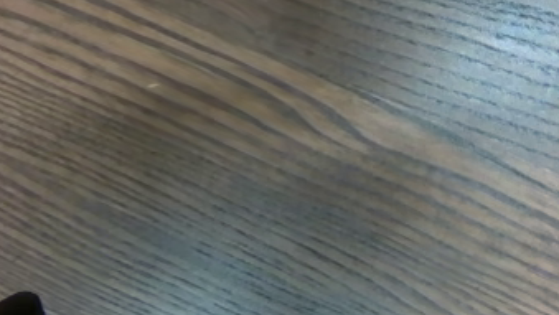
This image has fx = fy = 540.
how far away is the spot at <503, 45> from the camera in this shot About 0.17m.
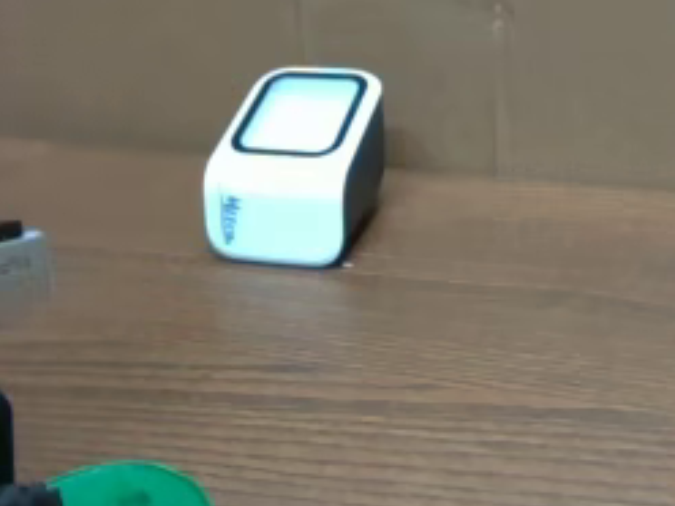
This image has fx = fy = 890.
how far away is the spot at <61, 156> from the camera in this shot About 0.76m.
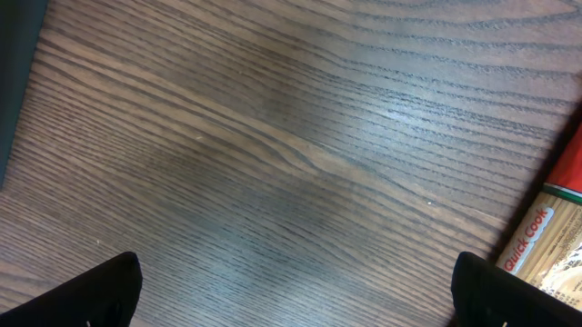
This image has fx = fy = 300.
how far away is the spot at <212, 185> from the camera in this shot About 0.19m.
